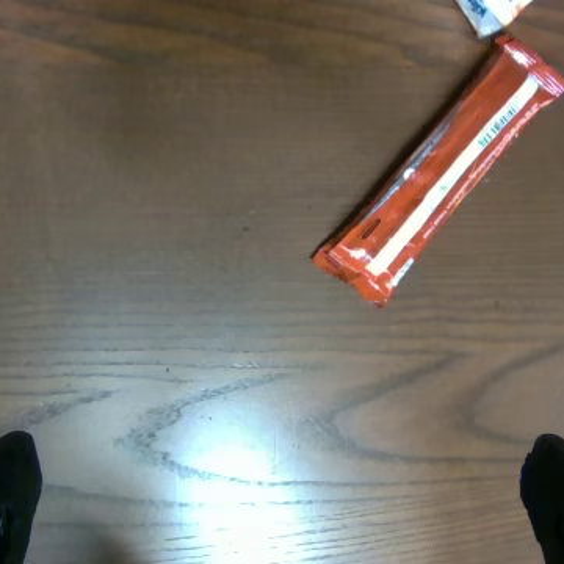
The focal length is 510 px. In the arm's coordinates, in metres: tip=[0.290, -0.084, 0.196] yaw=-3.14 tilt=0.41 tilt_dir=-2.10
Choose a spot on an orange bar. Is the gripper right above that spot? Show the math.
Orange bar: at (439, 173)
Spot straight below the gripper: (199, 304)
Gap right in the picture ≈ 0.136 m
Gap up in the picture ≈ 0.078 m
Picture right, in the arm's axes = (cos(yaw), sin(yaw)) = (cos(-3.14), sin(-3.14)) = (-1.000, -0.002)
Picture up, in the arm's axes = (-sin(yaw), cos(yaw)) = (0.002, -1.000)
Move = gap right * picture right + gap up * picture up = 0.136 * (-1.000, -0.002) + 0.078 * (0.002, -1.000) = (-0.136, -0.078) m
Target = tip + move = (0.290, -0.084) + (-0.136, -0.078) = (0.154, -0.162) m
Distance to move = sqrt((-0.136)^2 + (-0.078)^2) = 0.157 m
Lined up (within 0.02 m)? 0.157 >= 0.02, so no
